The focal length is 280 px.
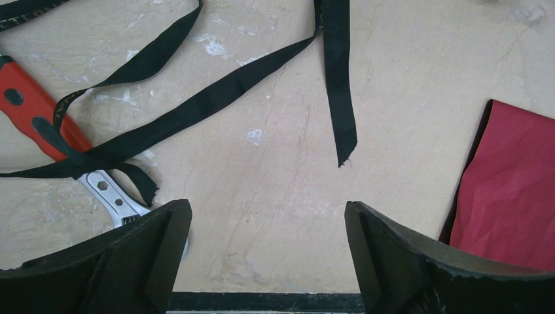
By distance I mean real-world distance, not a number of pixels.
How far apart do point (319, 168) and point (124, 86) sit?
0.685ft

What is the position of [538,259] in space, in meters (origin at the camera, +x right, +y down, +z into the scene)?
(0.368, 0.145, 0.400)

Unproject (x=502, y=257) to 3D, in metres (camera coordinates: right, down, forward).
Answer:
(0.305, 0.137, 0.386)

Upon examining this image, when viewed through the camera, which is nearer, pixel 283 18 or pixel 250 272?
pixel 283 18

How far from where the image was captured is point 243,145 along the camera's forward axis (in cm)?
28.9

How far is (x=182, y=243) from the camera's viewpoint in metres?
0.135

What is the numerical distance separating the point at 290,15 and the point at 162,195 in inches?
8.63

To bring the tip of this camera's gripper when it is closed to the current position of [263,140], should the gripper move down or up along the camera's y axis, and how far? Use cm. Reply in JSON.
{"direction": "up", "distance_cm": 4.2}

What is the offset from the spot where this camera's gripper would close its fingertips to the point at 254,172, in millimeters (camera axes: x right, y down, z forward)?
(-21, -10, 149)

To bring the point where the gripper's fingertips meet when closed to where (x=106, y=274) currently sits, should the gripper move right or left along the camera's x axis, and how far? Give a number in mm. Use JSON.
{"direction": "left", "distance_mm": 40}

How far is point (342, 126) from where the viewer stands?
308mm

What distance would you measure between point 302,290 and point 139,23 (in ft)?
1.084

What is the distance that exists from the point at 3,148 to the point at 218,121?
0.619 ft

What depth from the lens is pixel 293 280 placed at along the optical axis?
333mm

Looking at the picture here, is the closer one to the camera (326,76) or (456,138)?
(326,76)

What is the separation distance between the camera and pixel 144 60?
254 mm

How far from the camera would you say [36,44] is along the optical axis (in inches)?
9.36

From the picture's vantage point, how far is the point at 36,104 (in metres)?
0.233

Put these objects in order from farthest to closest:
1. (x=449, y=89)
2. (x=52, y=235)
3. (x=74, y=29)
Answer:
(x=449, y=89)
(x=52, y=235)
(x=74, y=29)

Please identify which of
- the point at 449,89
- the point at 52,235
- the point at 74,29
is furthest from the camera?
the point at 449,89

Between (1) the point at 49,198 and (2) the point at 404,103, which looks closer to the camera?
(1) the point at 49,198

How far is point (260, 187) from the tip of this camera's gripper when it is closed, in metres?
0.154

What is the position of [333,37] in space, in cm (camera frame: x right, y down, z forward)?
(5.2, -12.0, 28.1)

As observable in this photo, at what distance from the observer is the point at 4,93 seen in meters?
0.230

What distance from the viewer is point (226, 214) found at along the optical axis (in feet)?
0.987

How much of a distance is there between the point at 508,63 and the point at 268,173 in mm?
311

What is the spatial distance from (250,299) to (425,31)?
0.359 metres
